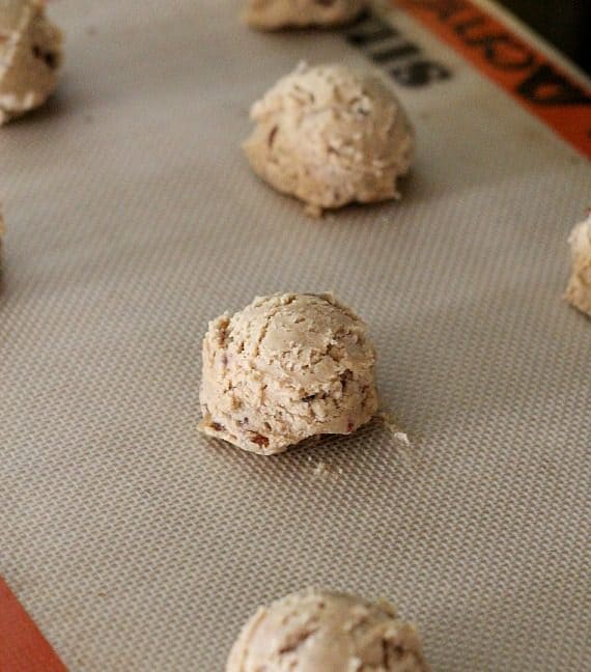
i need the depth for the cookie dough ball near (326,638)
about 338 mm
